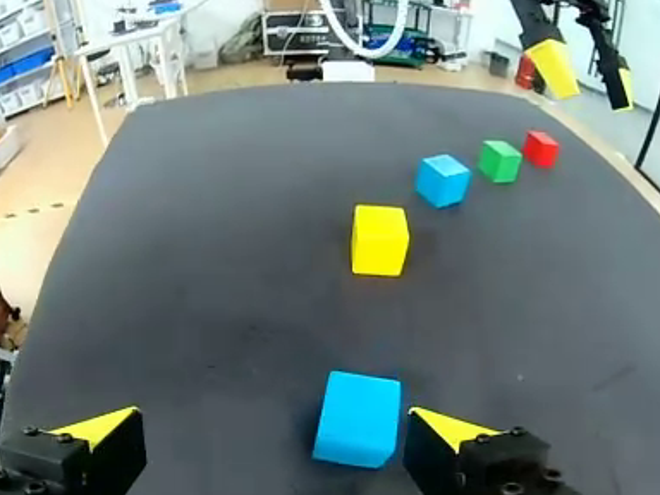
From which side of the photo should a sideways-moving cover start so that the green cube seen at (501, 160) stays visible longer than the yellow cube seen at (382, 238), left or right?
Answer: left
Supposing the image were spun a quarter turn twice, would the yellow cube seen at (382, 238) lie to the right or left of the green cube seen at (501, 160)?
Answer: right
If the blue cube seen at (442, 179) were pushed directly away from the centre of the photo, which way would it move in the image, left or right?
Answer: right
